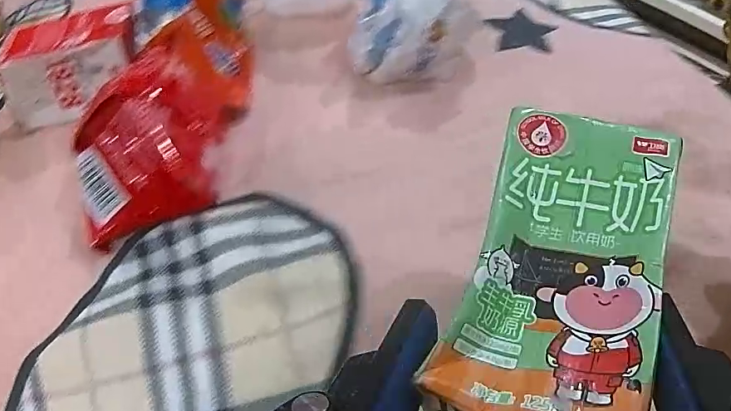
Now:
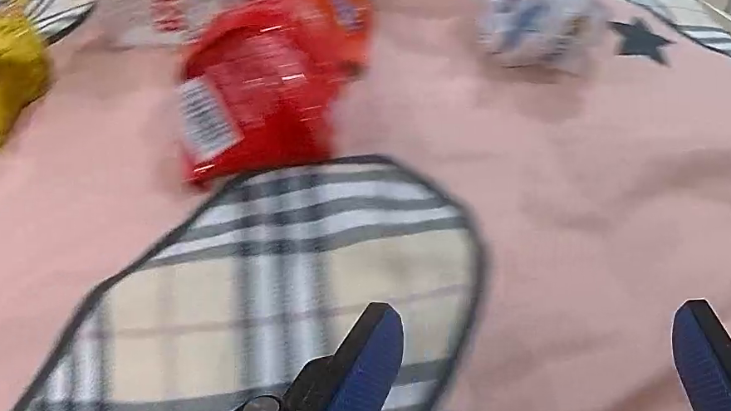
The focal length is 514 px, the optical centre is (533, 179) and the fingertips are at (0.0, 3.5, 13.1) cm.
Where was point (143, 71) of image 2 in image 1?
[50, 150]
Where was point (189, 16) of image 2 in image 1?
[85, 90]
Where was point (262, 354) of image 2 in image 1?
[169, 395]
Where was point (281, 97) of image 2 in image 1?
[157, 155]
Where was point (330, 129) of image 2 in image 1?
[210, 177]
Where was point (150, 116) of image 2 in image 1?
[61, 190]
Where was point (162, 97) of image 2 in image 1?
[70, 170]
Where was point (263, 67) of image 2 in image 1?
[138, 130]
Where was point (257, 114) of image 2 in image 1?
[140, 174]
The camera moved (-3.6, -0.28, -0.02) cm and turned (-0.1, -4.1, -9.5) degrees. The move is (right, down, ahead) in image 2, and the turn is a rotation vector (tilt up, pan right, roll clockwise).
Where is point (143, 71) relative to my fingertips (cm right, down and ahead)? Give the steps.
Same point in image 1: (50, 150)
Lens distortion: too large to triangulate
Depth by eye ≈ 18.4 cm
Right of the camera ≈ -18.1 cm
Down from the camera ≈ -5.0 cm
Offset = (right, down, depth) - fingertips = (-18.1, -5.0, 18.4) - (0.0, 3.5, 13.1) = (-18.1, -8.5, 5.3) cm
Between the fingers? no
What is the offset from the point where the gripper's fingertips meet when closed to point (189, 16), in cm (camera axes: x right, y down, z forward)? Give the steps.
Same point in image 1: (85, 90)
Lens distortion: too large to triangulate
Depth by eye ≈ 19.3 cm
Right of the camera ≈ -16.1 cm
Down from the camera ≈ -7.7 cm
Offset = (right, down, depth) - fingertips = (-16.1, -7.7, 19.3) - (0.0, 3.5, 13.1) = (-16.1, -11.2, 6.2) cm
Between the fingers? no
